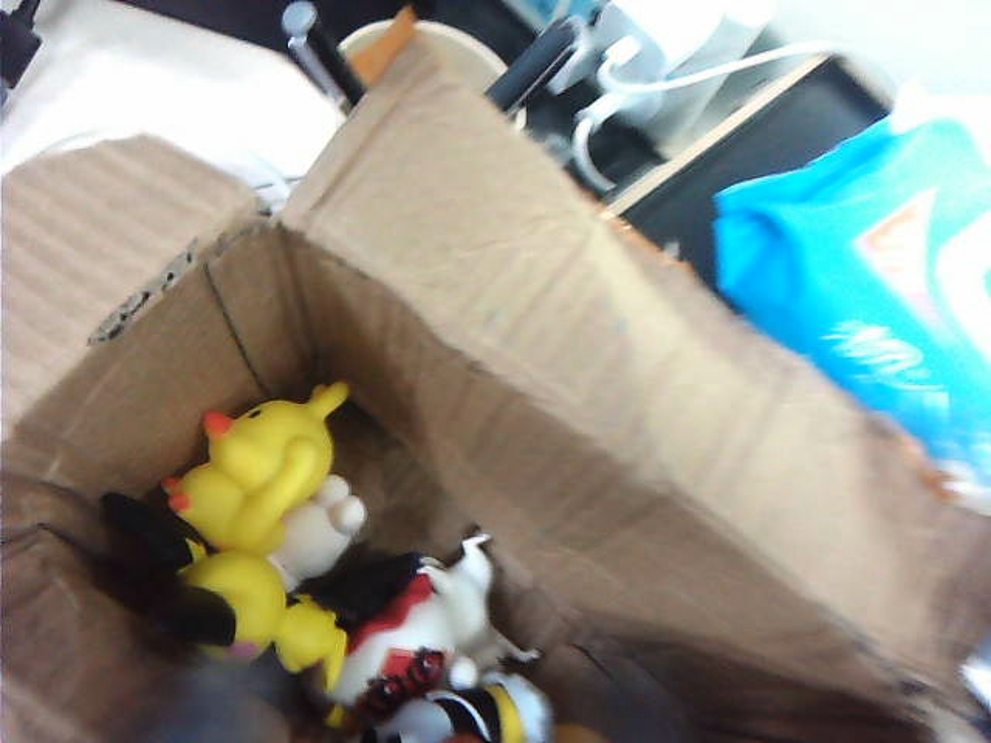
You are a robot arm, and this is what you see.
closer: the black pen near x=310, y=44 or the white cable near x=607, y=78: the black pen
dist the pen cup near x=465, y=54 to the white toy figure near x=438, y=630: 22 centimetres
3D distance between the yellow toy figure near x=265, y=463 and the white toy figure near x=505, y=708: 10 centimetres
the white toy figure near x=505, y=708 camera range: 21 centimetres
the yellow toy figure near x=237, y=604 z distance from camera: 19 centimetres
